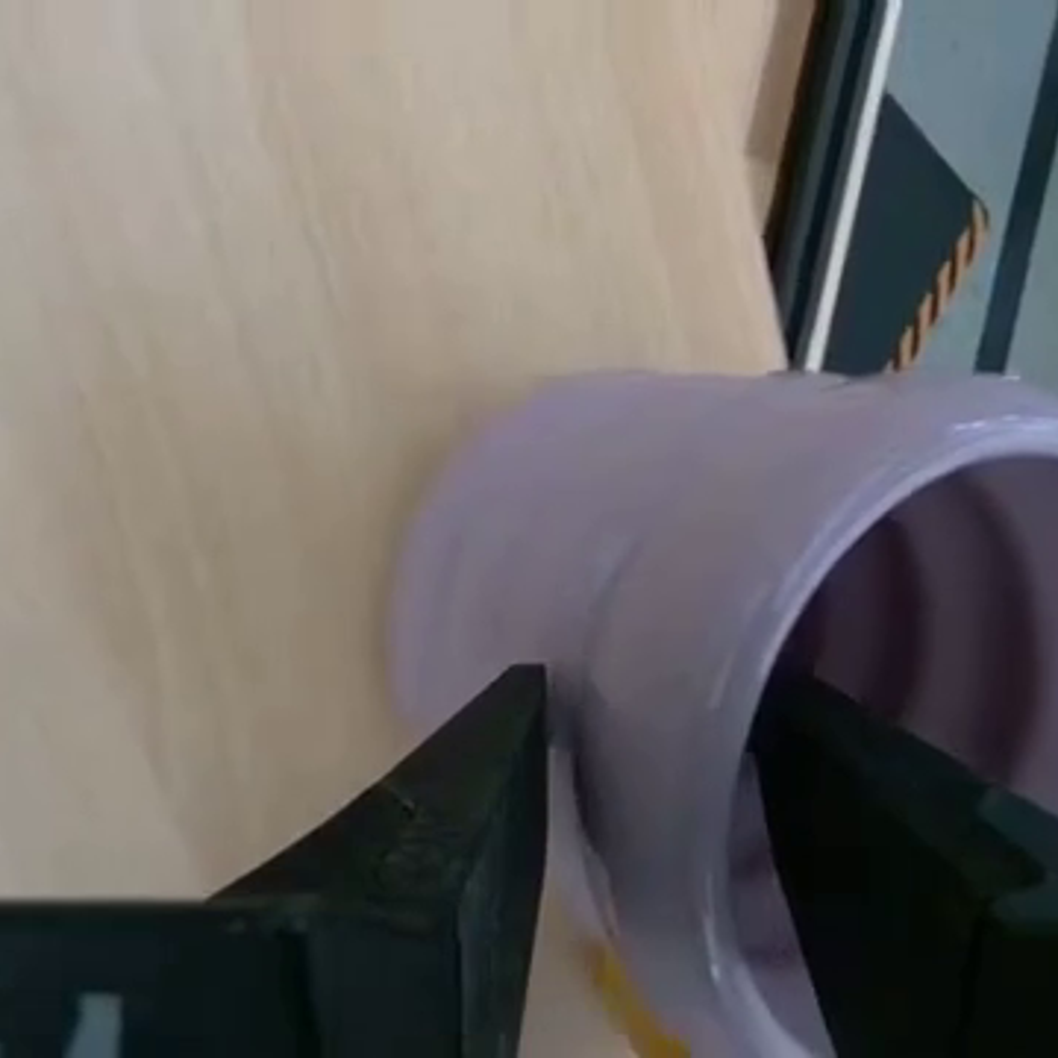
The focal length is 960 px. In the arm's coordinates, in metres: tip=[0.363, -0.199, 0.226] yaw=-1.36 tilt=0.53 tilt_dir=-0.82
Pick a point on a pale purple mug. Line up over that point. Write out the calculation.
Pale purple mug: at (574, 568)
Going straight down, the gripper lands at: (516, 631)
Offset right in the picture ≈ -0.001 m
Offset up in the picture ≈ 0.013 m
Picture right, in the arm's axes = (cos(yaw), sin(yaw)) = (cos(-1.36), sin(-1.36)) = (0.209, -0.978)
Picture up, in the arm's axes = (-sin(yaw), cos(yaw)) = (0.978, 0.209)
Move = offset right · picture right + offset up · picture up = -0.001 · (0.209, -0.978) + 0.013 · (0.978, 0.209) = (0.013, 0.004) m
Target = tip + move = (0.363, -0.199) + (0.013, 0.004) = (0.376, -0.195) m
Distance to move = √(0.013² + 0.004²) = 0.014 m
Lined up to begin with (within 0.02 m)? 0.014 < 0.02, so yes
